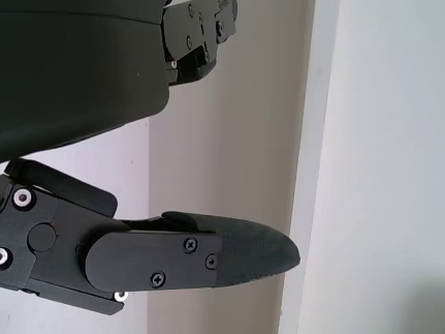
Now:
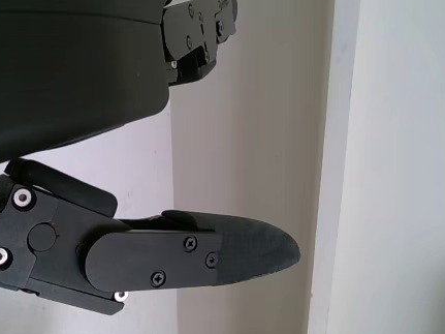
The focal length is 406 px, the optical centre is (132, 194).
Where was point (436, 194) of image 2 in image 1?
[403, 214]
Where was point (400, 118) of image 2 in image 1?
[371, 137]
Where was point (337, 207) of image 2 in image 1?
[309, 222]
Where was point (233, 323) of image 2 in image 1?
out of view
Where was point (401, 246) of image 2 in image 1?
[369, 264]
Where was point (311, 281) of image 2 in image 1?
[282, 297]
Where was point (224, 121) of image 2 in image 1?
[201, 133]
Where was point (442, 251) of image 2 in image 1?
[407, 270]
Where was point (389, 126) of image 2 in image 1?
[361, 145]
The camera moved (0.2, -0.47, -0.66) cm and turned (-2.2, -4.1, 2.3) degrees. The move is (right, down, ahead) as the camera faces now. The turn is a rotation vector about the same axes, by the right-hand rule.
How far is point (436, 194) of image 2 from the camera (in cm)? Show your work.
Match in image 1: (403, 214)
Lens distortion: small
With the camera's turn undone = (403, 214) rotated by (2.2, 4.1, -2.3) degrees = (447, 187)
Parallax in x = 447 - 436 = 11 px
Pixels from centre = 447 - 132 = 315 px
Depth = (focal length × move right - pixels from centre × move ahead) / parallax = (406 × 0.2 - 315 × (-0.66)) / 11 = (81.2 - (-207.9)) / 11 = 289.1 / 11 = 26.3 cm
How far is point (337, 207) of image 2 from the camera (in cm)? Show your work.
Match in image 1: (309, 222)
Lens distortion: small
With the camera's turn undone = (309, 222) rotated by (2.2, 4.1, -2.3) degrees = (345, 199)
Parallax in x = 345 - 337 = 8 px, too small to triangulate
Estimated depth ≈ 26.6 cm
